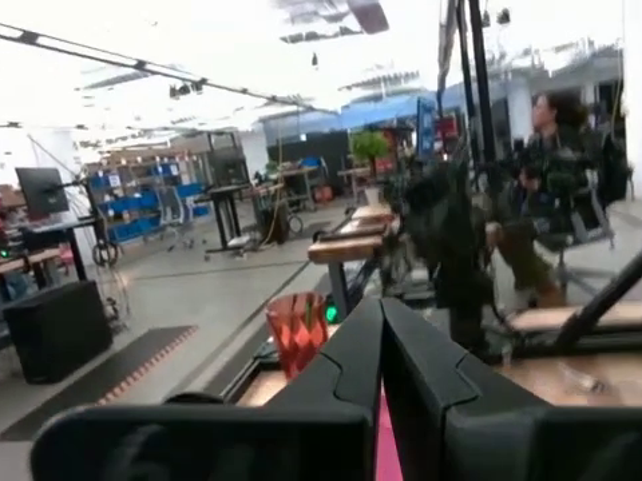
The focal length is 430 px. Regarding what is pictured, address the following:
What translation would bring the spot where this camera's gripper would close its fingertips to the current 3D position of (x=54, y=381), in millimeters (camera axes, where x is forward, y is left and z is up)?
(2880, 1812, -933)

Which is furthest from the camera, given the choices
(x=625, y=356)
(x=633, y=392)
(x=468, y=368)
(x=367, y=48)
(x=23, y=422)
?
(x=367, y=48)

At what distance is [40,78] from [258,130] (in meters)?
2.429

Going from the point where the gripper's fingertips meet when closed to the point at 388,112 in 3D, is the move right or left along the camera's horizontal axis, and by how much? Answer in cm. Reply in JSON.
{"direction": "right", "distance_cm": 82.3}

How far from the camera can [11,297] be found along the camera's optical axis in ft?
11.661

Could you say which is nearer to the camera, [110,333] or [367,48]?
[110,333]

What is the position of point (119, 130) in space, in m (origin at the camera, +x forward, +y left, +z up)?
(5.421, 2.453, 1.349)

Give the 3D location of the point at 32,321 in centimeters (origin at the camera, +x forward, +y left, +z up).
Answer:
(293.4, 189.8, -53.5)

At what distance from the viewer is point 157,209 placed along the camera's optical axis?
550.4cm

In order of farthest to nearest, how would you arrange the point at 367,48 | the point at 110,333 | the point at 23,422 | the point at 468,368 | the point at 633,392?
the point at 367,48
the point at 110,333
the point at 23,422
the point at 633,392
the point at 468,368

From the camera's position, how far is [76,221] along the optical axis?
161.08 inches

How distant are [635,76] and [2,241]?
5.633 m

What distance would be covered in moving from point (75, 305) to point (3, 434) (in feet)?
3.250

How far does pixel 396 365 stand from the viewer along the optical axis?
0.084 m

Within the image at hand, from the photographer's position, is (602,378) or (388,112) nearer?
(602,378)

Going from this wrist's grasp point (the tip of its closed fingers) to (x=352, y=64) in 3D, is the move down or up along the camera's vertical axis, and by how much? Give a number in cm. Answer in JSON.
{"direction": "up", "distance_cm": 212.2}

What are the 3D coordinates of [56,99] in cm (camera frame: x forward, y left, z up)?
(502.8, 297.5, 159.3)

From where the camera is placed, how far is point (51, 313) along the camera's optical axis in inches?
118.44

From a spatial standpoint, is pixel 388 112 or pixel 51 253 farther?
pixel 388 112

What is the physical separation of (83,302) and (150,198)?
244.1 cm

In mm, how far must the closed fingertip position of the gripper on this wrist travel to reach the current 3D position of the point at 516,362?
627

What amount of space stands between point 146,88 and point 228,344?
3860 mm

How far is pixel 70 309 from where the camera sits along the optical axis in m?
3.152

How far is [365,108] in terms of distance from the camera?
17.646 ft

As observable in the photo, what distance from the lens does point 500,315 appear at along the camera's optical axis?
0.717 m

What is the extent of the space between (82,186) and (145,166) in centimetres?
131.9

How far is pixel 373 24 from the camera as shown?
4837mm
